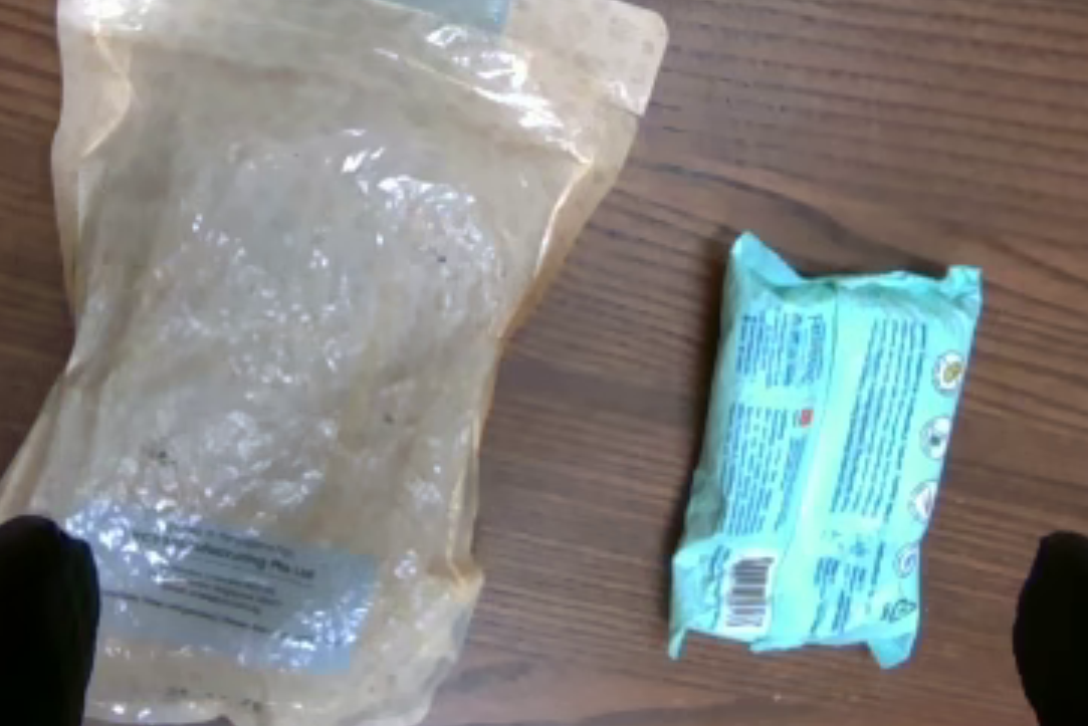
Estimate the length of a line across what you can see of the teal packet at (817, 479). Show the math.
Actual size ≈ 11.7 cm
Opposite edges: (786, 648), (856, 275)
Apparent size = √((856 − 786)² + (648 − 275)²) = 380 px
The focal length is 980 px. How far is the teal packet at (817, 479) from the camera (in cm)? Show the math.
Depth = focal length × actual size / apparent size = 980 × 11.7 / 380 = 30.2 cm
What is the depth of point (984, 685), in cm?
32.5
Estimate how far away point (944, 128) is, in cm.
30.8
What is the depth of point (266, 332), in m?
0.248
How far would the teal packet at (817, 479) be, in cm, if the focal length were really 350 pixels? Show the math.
Depth = focal length × actual size / apparent size = 350 × 11.7 / 380 = 10.8 cm
